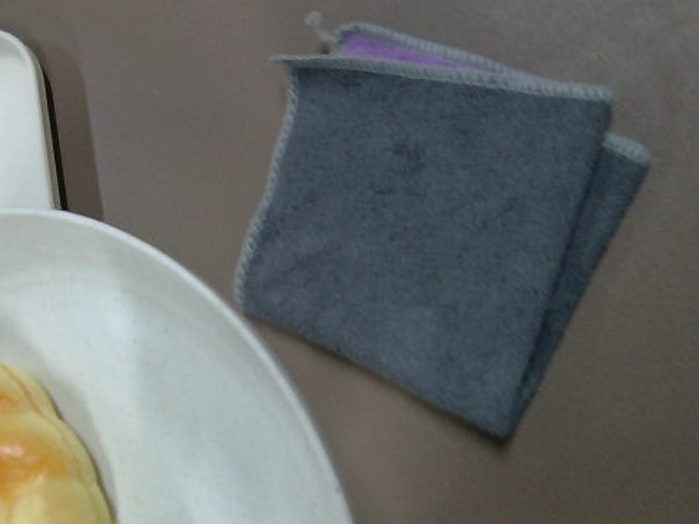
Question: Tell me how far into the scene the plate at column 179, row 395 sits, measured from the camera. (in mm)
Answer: 172 millimeters

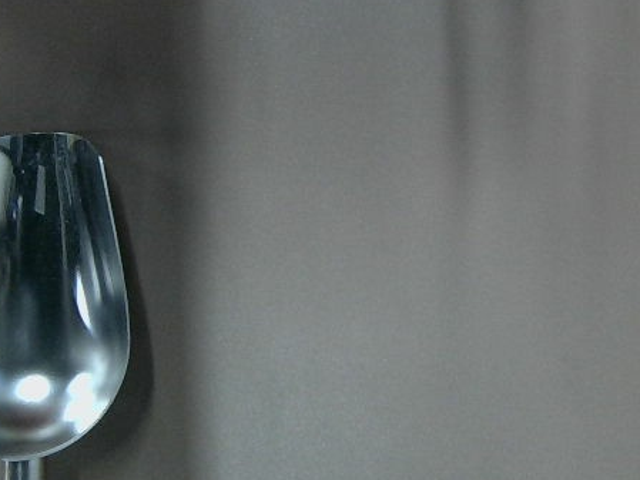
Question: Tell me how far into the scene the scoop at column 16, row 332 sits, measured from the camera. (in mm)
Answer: 301 millimeters

